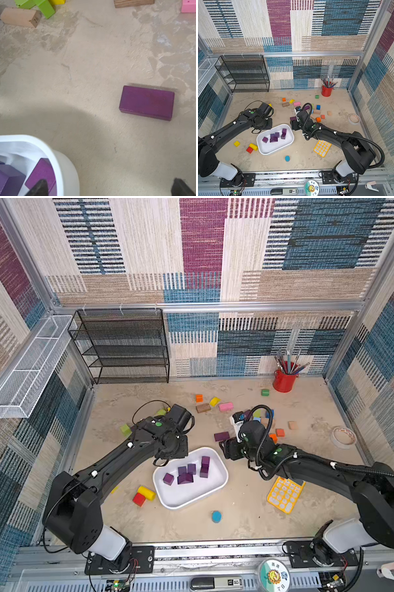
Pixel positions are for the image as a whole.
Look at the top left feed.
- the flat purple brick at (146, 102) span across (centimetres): 3.1
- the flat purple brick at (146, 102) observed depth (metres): 0.197
